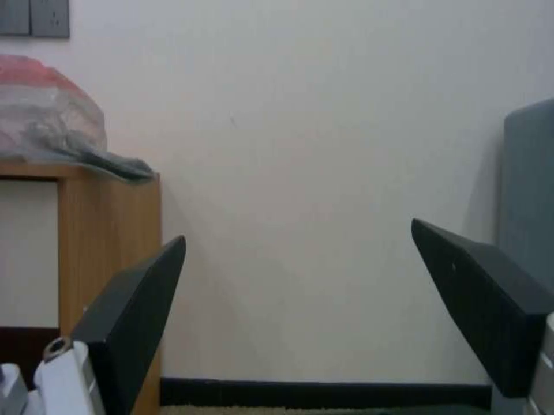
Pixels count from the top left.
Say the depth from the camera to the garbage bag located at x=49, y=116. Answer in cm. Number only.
37.9
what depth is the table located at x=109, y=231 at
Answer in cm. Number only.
46.0
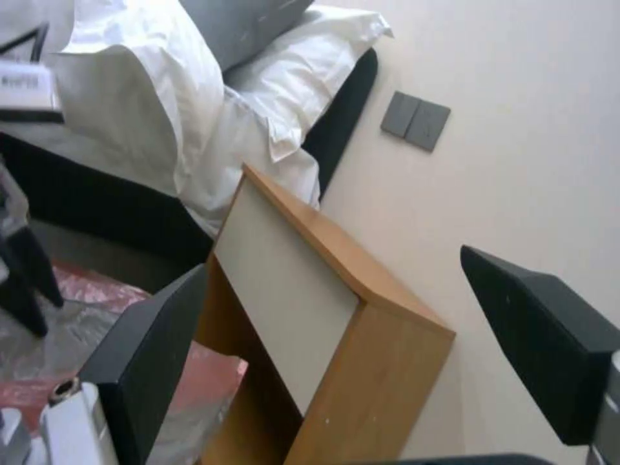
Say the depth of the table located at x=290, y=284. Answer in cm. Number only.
50.3
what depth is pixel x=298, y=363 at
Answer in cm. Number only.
46.1
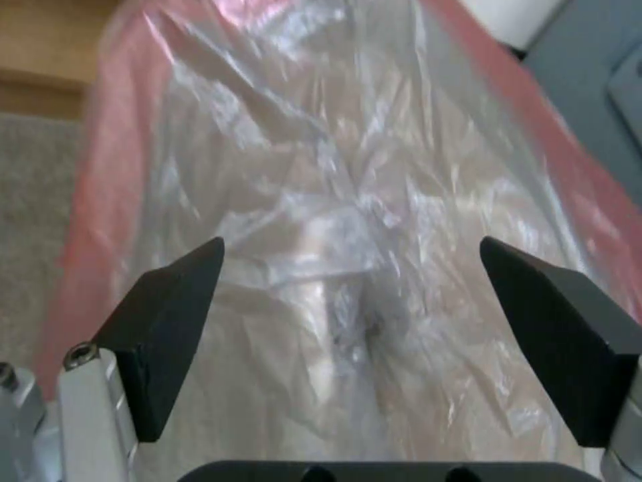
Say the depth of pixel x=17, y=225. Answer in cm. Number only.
35.9
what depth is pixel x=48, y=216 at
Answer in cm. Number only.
37.3
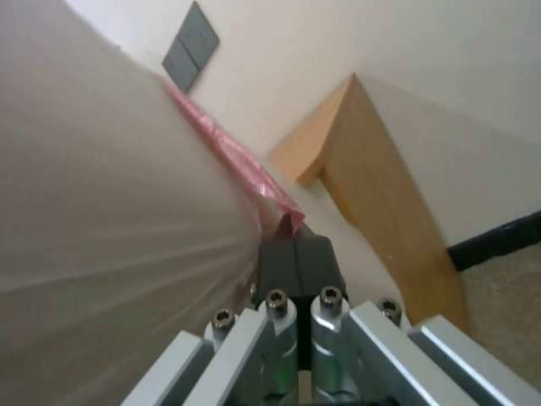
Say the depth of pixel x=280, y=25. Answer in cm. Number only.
59.5
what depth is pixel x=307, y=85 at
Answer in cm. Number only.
62.5
